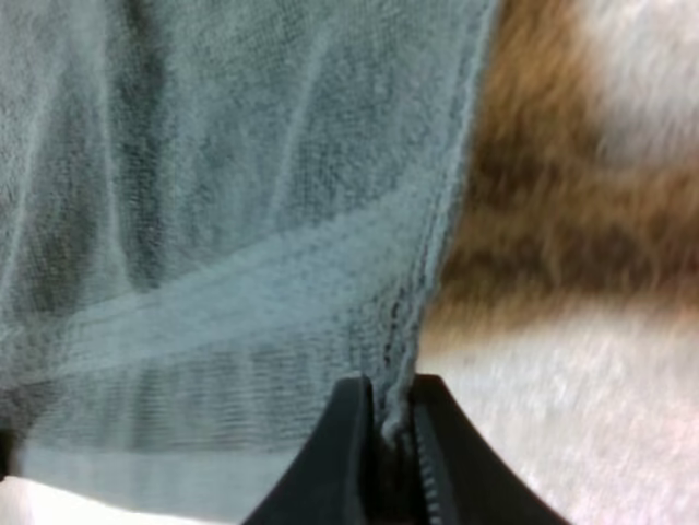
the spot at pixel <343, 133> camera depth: 0.139m
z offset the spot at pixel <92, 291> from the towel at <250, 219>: 0.044m
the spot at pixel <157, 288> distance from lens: 0.185m
